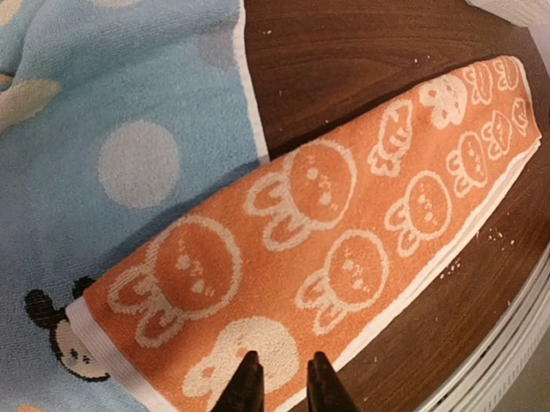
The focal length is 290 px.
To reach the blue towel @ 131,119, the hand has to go left.
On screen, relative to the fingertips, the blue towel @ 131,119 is higher.
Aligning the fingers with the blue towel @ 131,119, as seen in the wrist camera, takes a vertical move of 3 inches up.
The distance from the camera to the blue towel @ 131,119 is 5 inches.
